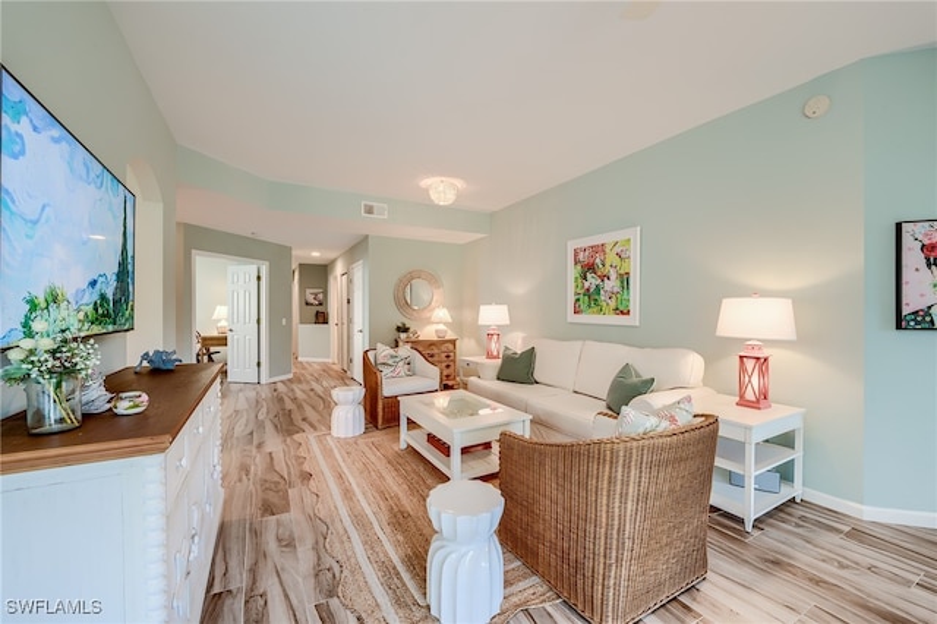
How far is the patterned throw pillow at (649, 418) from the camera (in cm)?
161.1
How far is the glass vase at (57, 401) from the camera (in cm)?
98.0
